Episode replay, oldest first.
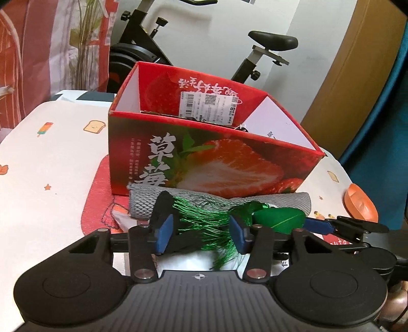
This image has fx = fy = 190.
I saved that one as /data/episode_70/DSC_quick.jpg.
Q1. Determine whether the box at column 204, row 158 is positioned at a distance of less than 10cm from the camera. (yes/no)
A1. no

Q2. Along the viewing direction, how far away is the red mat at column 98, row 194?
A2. ~23.5cm

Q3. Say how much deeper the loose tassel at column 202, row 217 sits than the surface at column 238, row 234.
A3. ~6.9cm

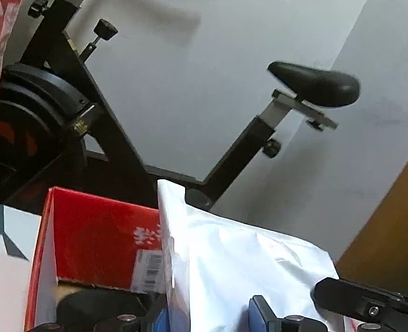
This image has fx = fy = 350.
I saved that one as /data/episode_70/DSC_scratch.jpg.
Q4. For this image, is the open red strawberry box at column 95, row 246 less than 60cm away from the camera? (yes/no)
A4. yes

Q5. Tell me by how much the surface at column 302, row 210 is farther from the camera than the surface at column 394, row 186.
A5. ~33.1cm

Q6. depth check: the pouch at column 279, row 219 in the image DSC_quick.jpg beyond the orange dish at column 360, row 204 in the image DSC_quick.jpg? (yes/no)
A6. no

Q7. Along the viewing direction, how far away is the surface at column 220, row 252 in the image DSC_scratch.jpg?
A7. ~16.1cm

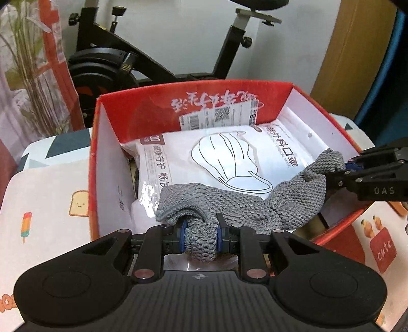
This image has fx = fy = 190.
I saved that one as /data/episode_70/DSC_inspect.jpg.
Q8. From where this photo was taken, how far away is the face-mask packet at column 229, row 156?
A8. ~21.9cm

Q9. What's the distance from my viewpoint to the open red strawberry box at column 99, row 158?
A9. ~14.7cm

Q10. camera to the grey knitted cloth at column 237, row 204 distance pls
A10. ~15.0cm

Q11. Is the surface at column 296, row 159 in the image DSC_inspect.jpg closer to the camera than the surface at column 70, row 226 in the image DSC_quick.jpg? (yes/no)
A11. no

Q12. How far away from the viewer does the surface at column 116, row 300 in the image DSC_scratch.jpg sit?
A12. ~34.7cm

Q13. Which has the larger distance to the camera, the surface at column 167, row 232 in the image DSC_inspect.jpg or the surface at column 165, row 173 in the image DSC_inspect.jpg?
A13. the surface at column 165, row 173 in the image DSC_inspect.jpg

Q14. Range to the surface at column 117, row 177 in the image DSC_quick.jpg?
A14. ~22.0cm

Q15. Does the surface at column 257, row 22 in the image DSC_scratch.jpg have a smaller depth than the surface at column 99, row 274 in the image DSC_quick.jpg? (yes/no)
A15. no

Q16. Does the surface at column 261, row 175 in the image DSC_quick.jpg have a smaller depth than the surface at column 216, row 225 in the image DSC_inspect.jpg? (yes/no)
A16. no

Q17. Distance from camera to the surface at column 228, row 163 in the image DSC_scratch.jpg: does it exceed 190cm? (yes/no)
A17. no

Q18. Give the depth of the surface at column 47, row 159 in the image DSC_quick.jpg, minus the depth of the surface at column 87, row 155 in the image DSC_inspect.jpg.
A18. -5.7cm

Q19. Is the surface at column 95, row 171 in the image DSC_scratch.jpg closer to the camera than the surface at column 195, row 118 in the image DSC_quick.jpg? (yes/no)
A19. no

